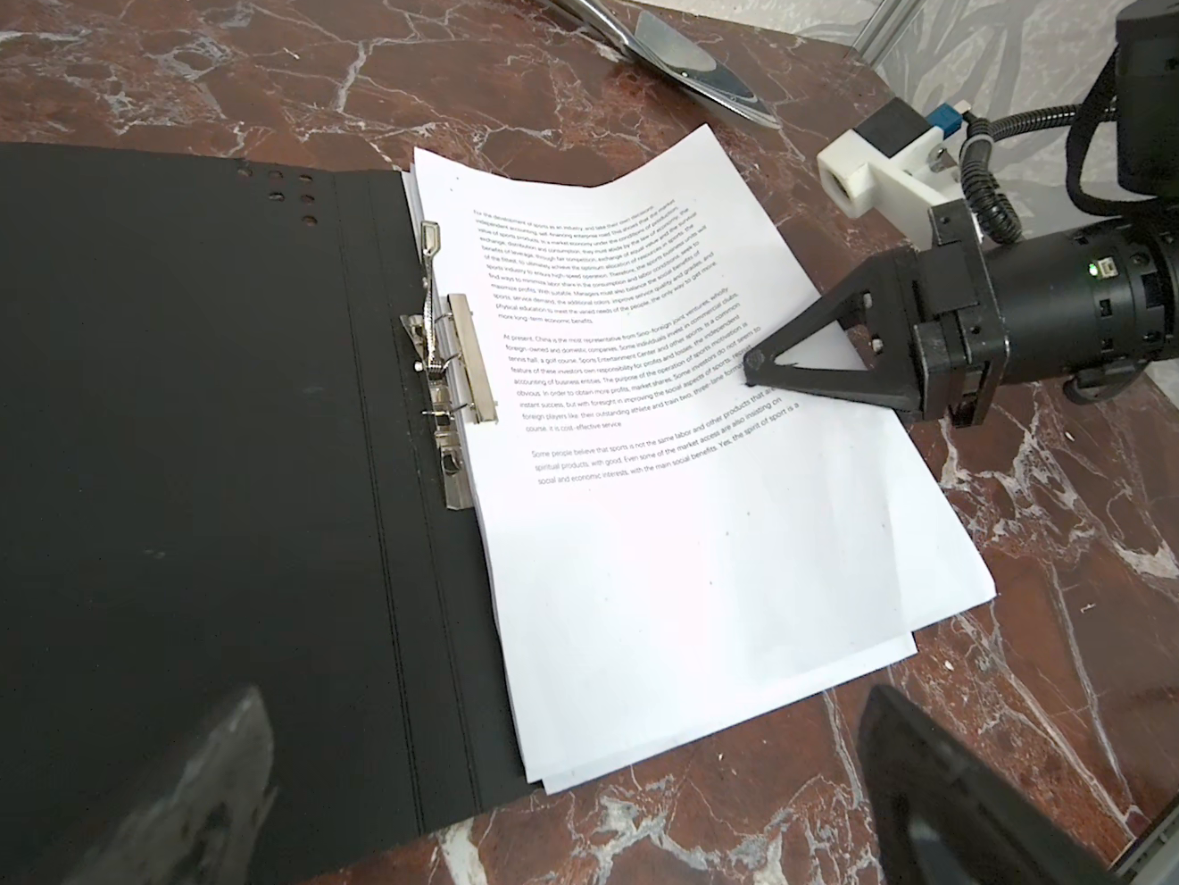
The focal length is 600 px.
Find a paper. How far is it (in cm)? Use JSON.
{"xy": [703, 517], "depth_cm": 30.1}
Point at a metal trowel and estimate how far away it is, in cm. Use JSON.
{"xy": [656, 44], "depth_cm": 55.4}
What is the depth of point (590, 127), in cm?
47.1
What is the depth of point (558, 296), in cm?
35.0
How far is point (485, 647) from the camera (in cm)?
23.7
